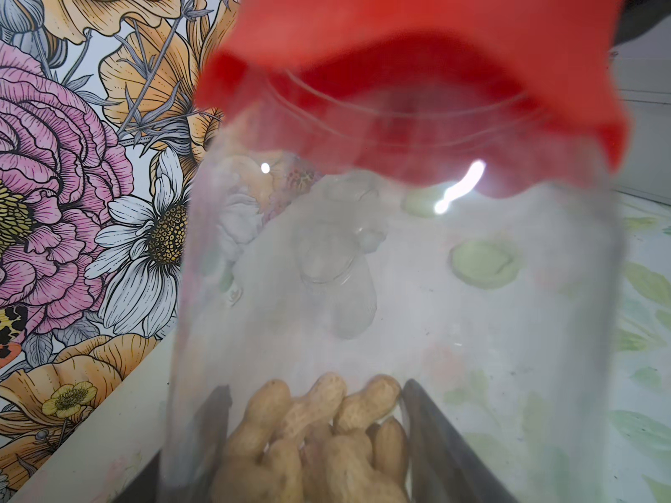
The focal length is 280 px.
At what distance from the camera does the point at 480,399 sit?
315 mm

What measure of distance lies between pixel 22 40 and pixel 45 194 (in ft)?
0.539

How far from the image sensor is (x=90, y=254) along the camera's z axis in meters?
0.391

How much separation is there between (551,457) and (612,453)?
46 millimetres

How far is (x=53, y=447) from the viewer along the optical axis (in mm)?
415

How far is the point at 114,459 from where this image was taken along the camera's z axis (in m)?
0.380

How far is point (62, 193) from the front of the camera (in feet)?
1.152

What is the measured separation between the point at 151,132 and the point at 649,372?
2.141 ft

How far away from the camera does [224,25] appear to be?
0.445 metres

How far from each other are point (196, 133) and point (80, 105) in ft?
0.498

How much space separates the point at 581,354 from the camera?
31.5cm

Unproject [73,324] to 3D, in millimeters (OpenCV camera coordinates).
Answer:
(-390, 101, 397)

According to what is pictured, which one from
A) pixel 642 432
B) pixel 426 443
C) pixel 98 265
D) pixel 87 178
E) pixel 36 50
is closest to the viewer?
pixel 426 443

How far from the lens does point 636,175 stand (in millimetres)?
396

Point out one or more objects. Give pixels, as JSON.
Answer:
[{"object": "narrow clear glass jar", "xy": [381, 283]}]

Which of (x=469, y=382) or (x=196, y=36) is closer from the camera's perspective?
(x=469, y=382)

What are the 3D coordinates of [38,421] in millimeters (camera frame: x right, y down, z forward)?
(-436, 234, 392)

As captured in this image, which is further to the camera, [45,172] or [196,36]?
[196,36]
